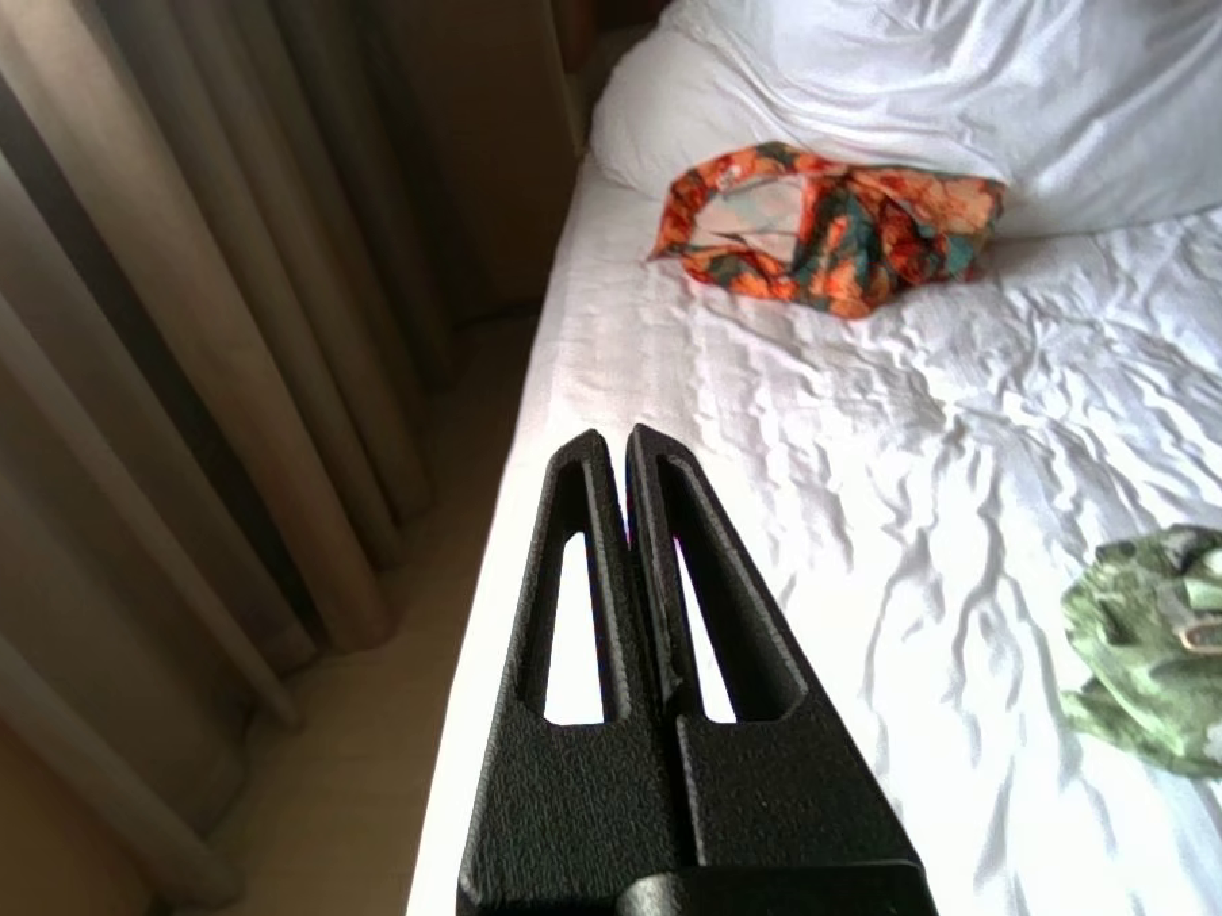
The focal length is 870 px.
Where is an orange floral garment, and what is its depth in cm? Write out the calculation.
Position in the image: (801, 227)
Edges: (813, 306), (838, 163)
Span in the image = sqrt((838 - 813)^2 + (306 - 163)^2) = 145 px
True span: about 18.3 cm
Distance from the camera = focal length * true span / span in the image = 870 * 18.3 / 145 = 109.8 cm
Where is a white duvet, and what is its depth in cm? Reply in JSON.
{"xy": [1096, 397], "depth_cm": 85.5}
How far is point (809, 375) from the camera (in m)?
0.991
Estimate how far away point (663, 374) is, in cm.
105.4
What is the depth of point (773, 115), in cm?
121.8
